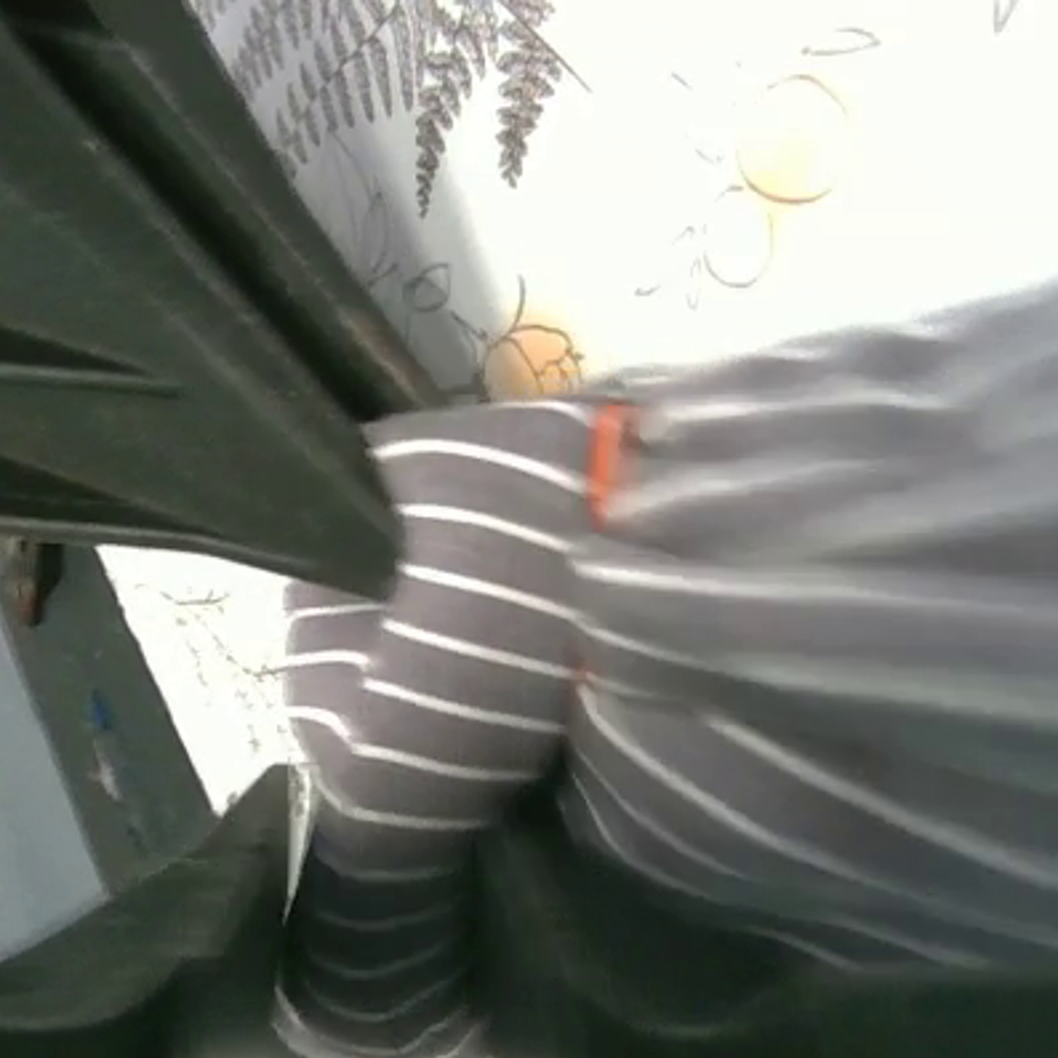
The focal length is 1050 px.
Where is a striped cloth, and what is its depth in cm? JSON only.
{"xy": [902, 611], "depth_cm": 8.7}
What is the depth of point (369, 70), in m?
0.150
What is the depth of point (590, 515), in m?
0.107
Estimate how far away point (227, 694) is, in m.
0.237
